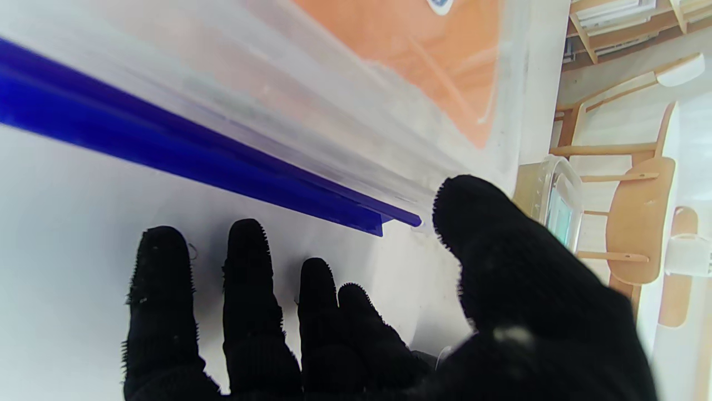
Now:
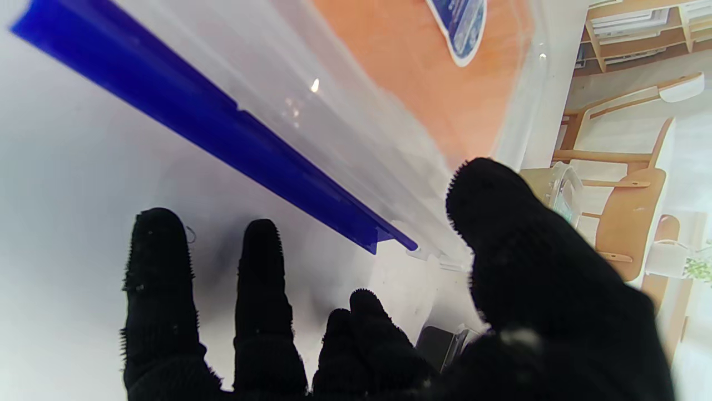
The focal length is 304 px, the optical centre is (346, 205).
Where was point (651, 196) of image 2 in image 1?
[661, 187]
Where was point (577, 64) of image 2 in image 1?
[566, 59]
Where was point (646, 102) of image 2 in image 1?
[644, 89]
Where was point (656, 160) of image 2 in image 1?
[662, 149]
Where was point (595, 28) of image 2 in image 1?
[581, 20]
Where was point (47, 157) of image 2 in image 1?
out of view
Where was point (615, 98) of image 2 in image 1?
[610, 89]
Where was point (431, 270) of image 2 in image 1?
[408, 286]
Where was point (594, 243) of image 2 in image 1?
[604, 243]
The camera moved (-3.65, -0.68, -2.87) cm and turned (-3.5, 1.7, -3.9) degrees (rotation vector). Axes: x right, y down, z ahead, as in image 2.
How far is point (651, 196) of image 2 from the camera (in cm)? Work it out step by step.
Same point in image 1: (661, 187)
Lens distortion: small
Without the rotation = (661, 187) rotated by (3.5, -1.7, 3.9) degrees = (645, 190)
Disparity in x = 645 - 651 = -6 px, too small to triangulate
Depth by eye: about 44.5 cm
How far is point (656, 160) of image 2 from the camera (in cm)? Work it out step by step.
Same point in image 1: (662, 149)
Lens distortion: small
Without the rotation = (662, 149) rotated by (3.5, -1.7, 3.9) degrees = (651, 153)
Disparity in y = 153 - 160 = -7 px, too small to triangulate
Depth by eye: about 46.2 cm
